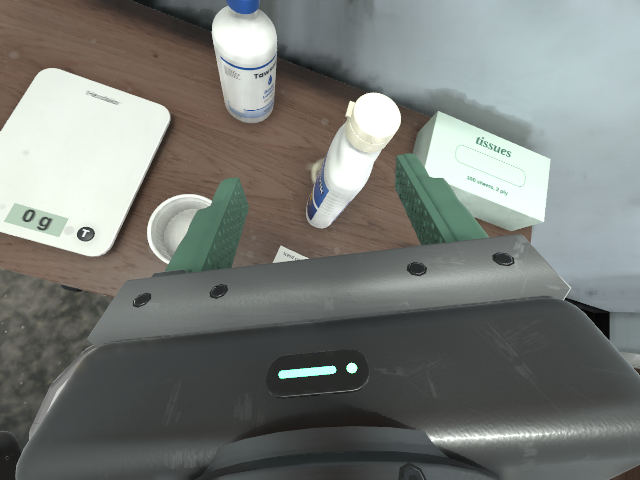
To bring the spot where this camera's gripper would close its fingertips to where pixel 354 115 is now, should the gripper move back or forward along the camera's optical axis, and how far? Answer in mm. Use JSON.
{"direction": "forward", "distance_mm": 61}

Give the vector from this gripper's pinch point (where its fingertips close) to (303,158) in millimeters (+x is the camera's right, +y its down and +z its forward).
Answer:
(-24, -92, 280)

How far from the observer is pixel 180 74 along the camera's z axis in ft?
1.41

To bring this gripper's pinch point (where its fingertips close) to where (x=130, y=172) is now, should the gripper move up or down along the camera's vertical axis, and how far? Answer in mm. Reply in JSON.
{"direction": "up", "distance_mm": 54}

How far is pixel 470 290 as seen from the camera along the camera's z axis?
6.5 cm

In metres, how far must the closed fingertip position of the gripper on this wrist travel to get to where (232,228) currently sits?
0.05

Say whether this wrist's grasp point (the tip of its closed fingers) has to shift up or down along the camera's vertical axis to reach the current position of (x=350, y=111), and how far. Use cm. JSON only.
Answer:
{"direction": "up", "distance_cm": 6.9}

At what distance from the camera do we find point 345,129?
0.24 metres

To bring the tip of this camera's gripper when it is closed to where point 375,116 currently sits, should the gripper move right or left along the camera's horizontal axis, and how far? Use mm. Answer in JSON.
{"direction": "right", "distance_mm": 44}

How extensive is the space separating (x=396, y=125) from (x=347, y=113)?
0.04m

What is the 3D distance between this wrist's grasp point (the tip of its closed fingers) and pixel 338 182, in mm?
116

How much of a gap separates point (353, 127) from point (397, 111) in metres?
0.04

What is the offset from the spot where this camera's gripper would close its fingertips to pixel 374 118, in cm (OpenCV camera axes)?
(4.3, -6.2, 6.3)

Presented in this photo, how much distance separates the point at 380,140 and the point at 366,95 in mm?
37

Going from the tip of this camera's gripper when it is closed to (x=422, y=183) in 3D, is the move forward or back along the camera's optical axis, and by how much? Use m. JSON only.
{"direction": "back", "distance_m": 0.036}

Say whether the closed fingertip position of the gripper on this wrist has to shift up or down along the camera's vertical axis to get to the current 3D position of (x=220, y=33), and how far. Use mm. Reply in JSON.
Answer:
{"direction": "up", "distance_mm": 188}

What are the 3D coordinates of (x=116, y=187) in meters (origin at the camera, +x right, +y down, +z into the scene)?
(-0.255, -0.066, 0.364)

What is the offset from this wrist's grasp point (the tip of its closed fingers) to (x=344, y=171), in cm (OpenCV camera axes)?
(2.3, -3.1, 10.4)

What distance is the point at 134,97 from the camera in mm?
391

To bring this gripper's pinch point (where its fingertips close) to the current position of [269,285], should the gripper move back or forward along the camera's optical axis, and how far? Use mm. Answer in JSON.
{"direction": "back", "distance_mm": 87}
